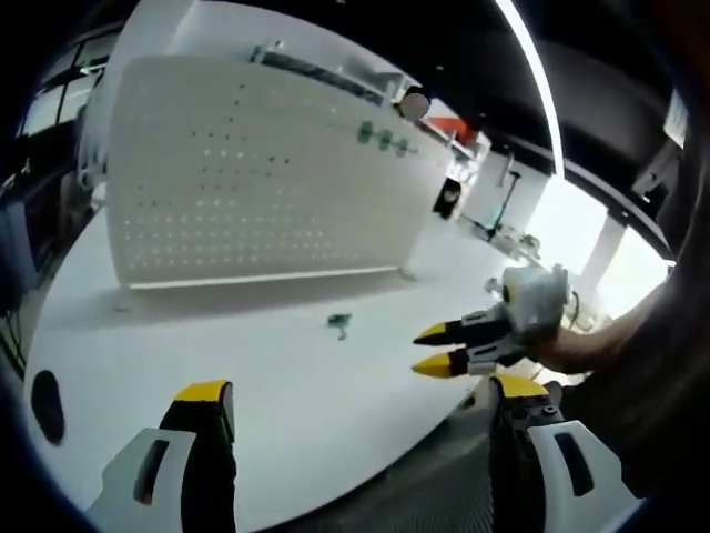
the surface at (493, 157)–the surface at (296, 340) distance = 5.616 m
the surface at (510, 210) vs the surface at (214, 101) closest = the surface at (214, 101)
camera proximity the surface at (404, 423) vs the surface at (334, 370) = the surface at (404, 423)
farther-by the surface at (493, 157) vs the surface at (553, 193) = 0.636 m
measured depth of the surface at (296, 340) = 0.344 m
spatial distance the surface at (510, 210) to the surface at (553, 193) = 1.145 m
